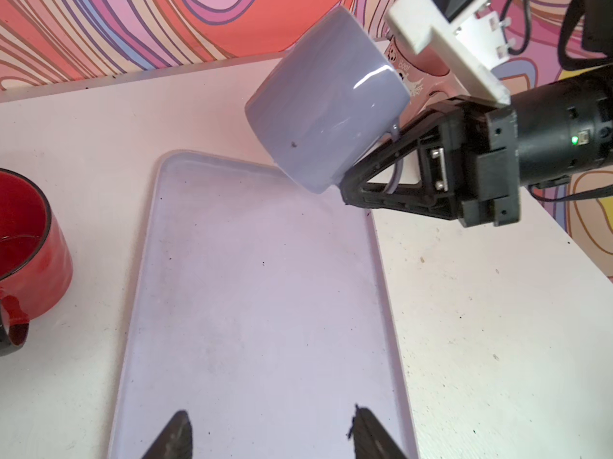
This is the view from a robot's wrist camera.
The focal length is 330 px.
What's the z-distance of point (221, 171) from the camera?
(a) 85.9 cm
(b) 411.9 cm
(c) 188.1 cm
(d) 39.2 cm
(d) 39.2 cm

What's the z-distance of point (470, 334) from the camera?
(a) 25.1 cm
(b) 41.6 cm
(b) 41.6 cm

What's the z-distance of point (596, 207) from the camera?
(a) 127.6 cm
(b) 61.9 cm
(b) 61.9 cm

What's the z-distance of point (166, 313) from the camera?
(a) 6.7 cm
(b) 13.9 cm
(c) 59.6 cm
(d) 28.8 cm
(d) 28.8 cm

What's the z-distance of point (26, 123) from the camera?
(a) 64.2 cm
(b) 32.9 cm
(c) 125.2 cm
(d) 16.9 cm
(b) 32.9 cm

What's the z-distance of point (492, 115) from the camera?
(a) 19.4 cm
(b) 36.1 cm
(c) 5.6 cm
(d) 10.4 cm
(a) 19.4 cm

